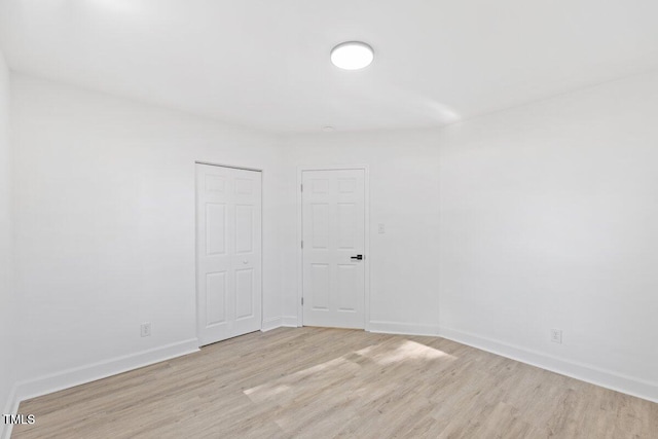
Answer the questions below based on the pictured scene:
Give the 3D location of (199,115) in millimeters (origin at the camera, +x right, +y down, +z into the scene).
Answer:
(-1382, -1112, 3414)

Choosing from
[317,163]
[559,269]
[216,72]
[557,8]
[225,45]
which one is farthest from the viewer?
[317,163]

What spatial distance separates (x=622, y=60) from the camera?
2295 mm

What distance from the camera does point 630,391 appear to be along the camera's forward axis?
2521 mm

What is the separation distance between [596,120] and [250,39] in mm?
2887

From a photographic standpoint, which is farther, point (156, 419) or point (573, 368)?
point (573, 368)

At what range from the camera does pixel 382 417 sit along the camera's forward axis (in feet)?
7.28

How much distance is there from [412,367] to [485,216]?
1.76 m

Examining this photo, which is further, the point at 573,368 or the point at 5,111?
the point at 573,368

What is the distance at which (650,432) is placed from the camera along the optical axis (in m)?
2.08

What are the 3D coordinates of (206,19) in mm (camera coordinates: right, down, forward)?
(-701, -1143, 1817)

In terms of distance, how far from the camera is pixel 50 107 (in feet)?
8.43

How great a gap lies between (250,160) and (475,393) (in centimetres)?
327

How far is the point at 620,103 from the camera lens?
2607 millimetres

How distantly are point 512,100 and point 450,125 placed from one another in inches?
30.8

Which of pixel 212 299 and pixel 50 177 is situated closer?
pixel 50 177

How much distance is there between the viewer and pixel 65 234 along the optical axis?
8.59ft

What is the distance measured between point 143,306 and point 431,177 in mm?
3398

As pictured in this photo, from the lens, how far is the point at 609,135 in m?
2.66

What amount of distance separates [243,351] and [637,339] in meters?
3.48

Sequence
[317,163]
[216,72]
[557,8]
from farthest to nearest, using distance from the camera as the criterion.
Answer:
[317,163] > [216,72] > [557,8]

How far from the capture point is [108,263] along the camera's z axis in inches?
111

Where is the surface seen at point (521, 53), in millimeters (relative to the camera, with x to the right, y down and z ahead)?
(1328, -1140, 2195)
